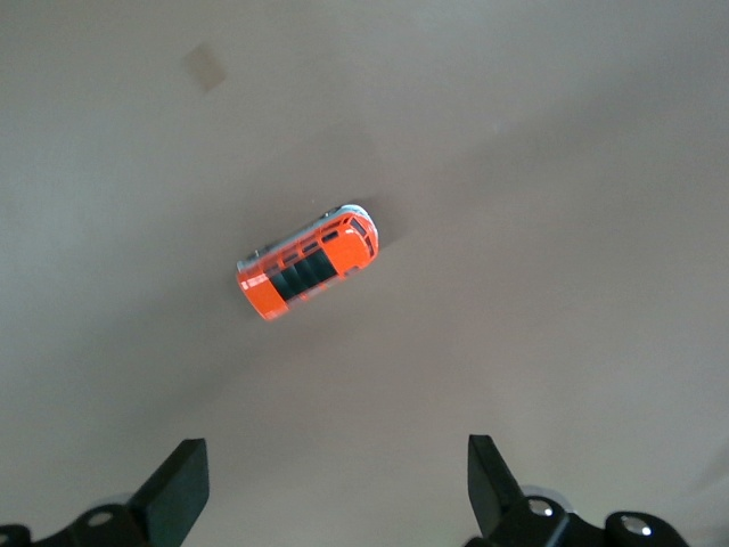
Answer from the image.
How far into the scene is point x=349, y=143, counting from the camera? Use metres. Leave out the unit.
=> 0.376
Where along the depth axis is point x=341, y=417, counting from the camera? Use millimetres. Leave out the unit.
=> 478
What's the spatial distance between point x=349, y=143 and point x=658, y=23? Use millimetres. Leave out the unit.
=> 277
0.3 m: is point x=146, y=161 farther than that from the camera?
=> Yes.
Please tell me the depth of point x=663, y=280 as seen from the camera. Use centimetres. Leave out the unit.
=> 45.7
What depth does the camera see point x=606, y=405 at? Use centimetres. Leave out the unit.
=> 51.0
